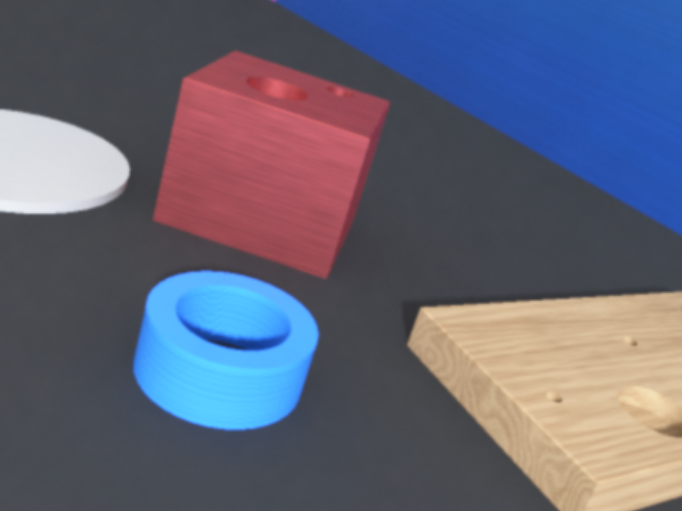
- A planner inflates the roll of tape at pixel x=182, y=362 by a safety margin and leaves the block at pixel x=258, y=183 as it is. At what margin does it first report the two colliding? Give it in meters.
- 0.052 m.
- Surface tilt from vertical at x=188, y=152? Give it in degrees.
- 0°.
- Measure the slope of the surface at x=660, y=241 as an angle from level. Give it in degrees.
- 0°.
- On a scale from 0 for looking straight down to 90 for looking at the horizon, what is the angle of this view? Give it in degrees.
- 65°.
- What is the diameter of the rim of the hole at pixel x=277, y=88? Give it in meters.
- 0.024 m.
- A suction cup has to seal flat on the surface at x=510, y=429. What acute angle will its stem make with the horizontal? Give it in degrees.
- 0°.
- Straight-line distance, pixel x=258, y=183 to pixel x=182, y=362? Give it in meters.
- 0.100 m.
